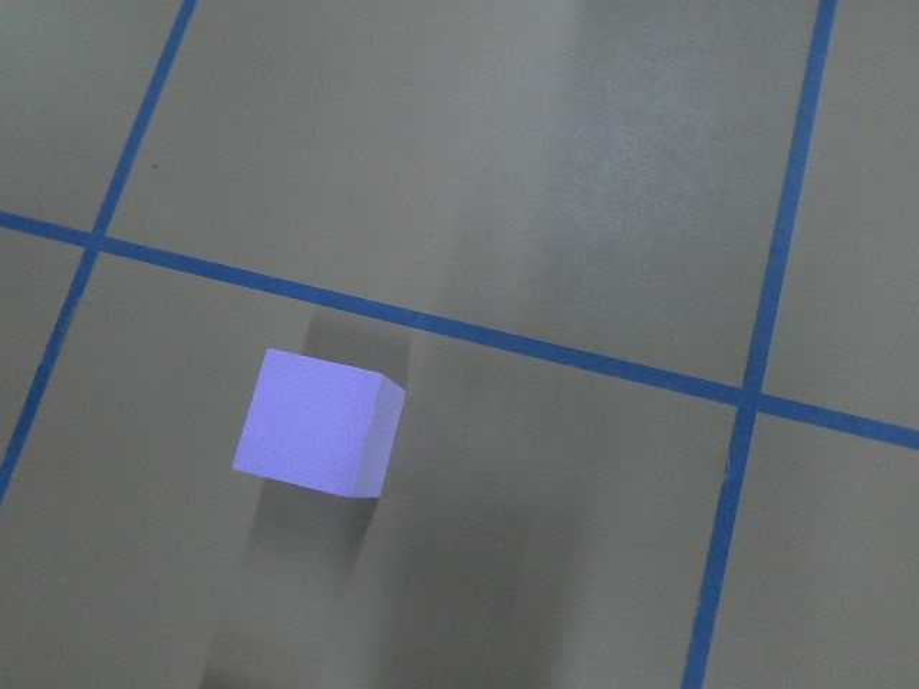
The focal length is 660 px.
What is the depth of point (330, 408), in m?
0.319
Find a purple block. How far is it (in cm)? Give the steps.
Pixel: (319, 422)
Edge pixels: (250, 407), (392, 443)
Apparent span = √((392 − 250)² + (443 − 407)²) = 146 px
Physical span ≈ 7.7 cm
Distance from the camera = focal length × physical span ÷ apparent span = 660 × 7.7 ÷ 146 = 34.8 cm
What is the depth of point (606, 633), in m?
0.341
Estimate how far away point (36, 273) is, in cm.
41.9
